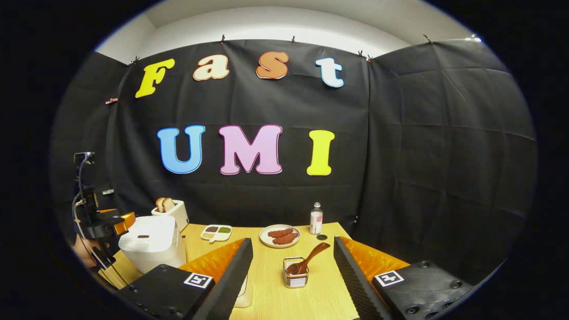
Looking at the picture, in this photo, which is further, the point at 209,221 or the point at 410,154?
the point at 209,221

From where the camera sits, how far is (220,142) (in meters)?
0.91

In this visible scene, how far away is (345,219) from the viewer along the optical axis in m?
1.02

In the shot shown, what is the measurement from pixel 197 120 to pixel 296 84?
2.161 ft

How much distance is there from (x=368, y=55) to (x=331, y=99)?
30.06 inches

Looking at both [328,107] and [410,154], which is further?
[328,107]

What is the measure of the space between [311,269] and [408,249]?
2.023 ft

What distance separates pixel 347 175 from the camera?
101.1cm

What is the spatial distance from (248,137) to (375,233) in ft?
3.42

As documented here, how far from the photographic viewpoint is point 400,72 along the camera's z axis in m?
0.74

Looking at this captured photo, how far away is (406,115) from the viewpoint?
753 millimetres

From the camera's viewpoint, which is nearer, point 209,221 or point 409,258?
point 409,258

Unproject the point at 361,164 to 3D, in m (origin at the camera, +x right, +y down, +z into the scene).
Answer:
(0.511, 0.030, 1.023)

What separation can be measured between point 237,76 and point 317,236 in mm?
1138

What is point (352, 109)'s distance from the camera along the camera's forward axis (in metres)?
1.01

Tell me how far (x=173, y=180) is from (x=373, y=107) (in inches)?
57.24

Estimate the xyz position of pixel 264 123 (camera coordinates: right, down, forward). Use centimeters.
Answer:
(-11.9, -23.8, 93.3)

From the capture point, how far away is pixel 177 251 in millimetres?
403

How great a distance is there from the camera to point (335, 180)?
3.286 ft

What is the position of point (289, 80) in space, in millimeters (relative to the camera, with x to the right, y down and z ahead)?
(25, -573, 945)

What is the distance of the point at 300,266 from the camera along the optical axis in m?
0.41
